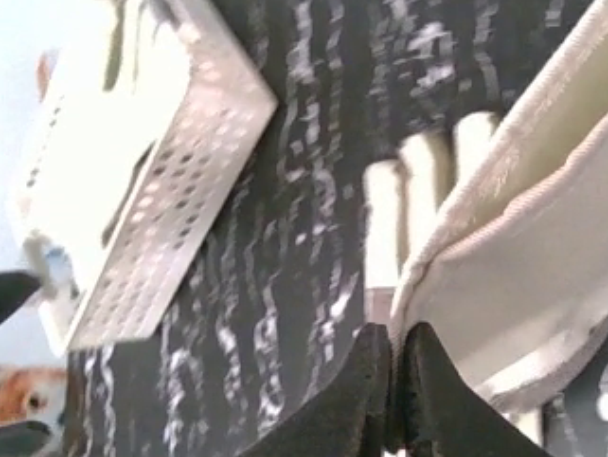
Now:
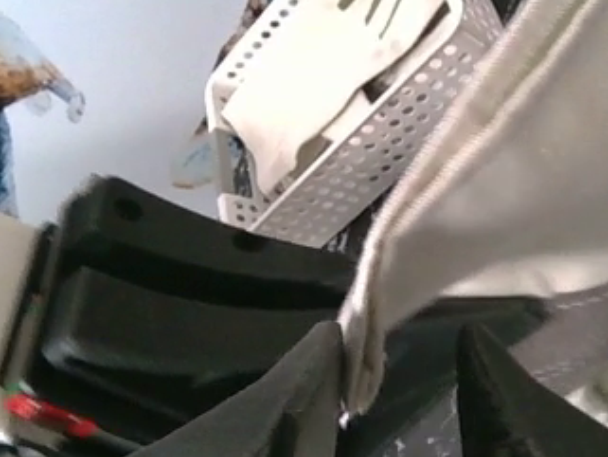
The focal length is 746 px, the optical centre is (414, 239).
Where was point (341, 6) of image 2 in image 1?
[107, 88]
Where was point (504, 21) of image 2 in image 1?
[258, 66]
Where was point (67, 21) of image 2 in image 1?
out of view
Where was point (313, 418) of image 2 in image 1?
on the gripper
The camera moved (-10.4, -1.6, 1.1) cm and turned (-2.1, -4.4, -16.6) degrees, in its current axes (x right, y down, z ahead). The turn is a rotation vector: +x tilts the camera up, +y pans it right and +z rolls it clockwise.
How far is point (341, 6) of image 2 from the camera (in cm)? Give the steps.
In image 1: (107, 88)
Lens distortion: small
Without the rotation = (107, 88) rotated by (2.1, 4.4, 16.6) degrees = (227, -8)
Shift in x = 227 − 341 = -114 px
Pixels from centre = 227 − 414 = -187 px
Depth = (focal length × move right − pixels from centre × move ahead) / shift = (746 × (-10.4) − (-187) × 1.1) / (-114) = (-7758.4 − (-205.7)) / (-114) = -7552.7 / (-114) = 66.3 cm
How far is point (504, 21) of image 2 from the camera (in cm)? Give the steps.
In image 1: (258, 66)
Lens distortion: small
Without the rotation = (258, 66) rotated by (2.1, 4.4, 16.6) degrees = (374, 10)
Shift in x = 374 − 504 = -130 px
Pixels from centre = 374 − 414 = -40 px
Depth = (focal length × move right − pixels from centre × move ahead) / shift = (746 × (-10.4) − (-40) × 1.1) / (-130) = (-7758.4 − (-44)) / (-130) = -7714.4 / (-130) = 59.3 cm
